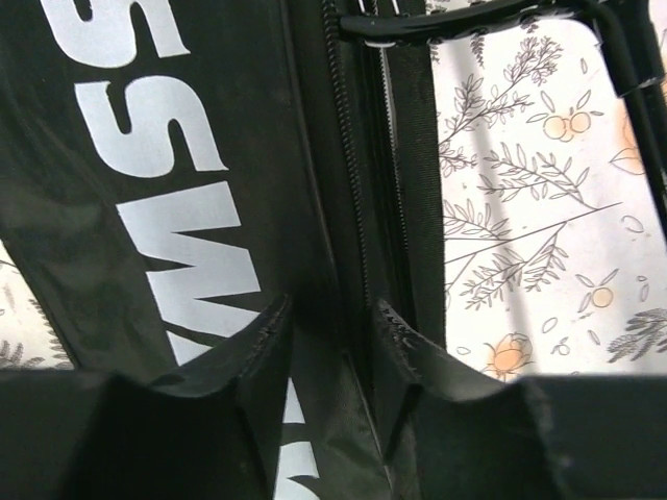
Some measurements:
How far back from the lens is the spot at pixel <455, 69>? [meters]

0.159 meters

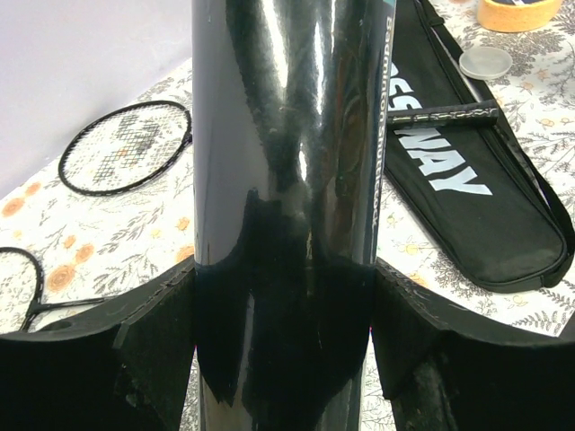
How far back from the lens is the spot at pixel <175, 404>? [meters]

0.115 meters

